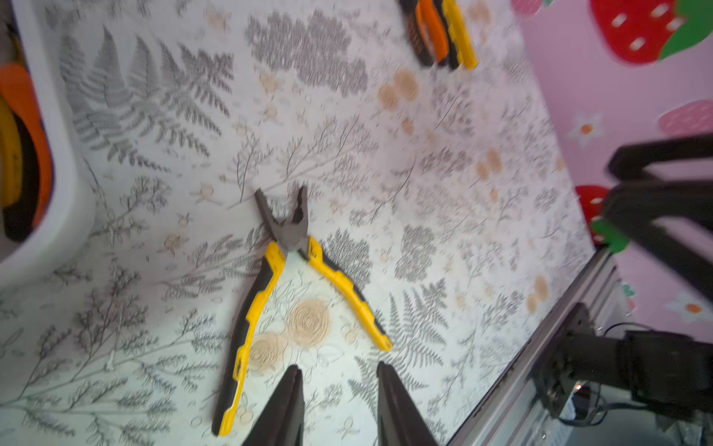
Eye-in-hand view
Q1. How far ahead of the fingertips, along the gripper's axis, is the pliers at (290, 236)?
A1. 4.1 inches or so.

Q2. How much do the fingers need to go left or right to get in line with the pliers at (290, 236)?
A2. For the pliers at (290, 236): 1.7 inches to the left.

